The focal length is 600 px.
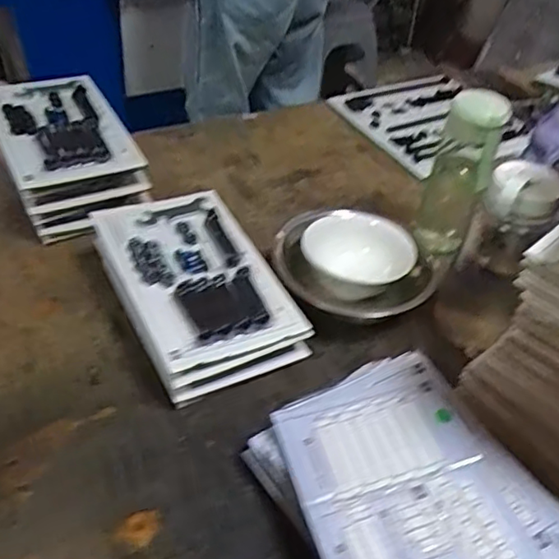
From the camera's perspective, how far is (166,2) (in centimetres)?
142.7

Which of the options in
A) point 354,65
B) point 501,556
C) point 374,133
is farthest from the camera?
point 354,65

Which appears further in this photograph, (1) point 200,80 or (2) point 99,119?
(1) point 200,80

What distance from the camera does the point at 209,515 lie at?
509mm

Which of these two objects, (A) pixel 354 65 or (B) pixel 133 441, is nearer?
(B) pixel 133 441

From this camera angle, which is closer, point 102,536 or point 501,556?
point 501,556

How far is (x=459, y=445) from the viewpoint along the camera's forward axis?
49.7cm

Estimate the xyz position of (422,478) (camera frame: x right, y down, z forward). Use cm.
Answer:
(11.4, 15.8, 47.6)

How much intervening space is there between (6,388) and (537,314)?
488mm

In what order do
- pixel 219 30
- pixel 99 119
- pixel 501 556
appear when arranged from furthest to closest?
pixel 219 30, pixel 99 119, pixel 501 556

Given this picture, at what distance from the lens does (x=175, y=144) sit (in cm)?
93.5

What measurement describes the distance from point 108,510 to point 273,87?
1.227 m

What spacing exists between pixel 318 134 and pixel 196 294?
502mm

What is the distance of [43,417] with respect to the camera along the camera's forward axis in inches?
22.35

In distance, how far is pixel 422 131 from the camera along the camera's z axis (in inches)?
39.77

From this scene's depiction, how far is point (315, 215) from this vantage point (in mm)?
739

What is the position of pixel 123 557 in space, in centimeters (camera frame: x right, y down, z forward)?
(-12.3, 22.1, 47.4)

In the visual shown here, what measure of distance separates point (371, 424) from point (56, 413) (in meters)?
0.298

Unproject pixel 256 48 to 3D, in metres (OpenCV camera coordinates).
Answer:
(-0.052, -0.535, 1.383)

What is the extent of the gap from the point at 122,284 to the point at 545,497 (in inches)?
16.74

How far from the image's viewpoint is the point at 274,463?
1.639 feet

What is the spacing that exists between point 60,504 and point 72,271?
0.934ft

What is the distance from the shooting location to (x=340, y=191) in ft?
2.920
